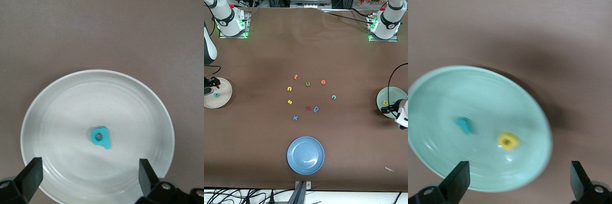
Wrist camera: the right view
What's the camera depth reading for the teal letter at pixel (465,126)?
Roughly 24 centimetres
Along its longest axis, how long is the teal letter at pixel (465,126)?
Roughly 3 centimetres
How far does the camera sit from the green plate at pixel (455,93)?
Roughly 22 centimetres
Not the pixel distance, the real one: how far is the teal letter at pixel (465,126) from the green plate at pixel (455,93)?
Roughly 5 centimetres
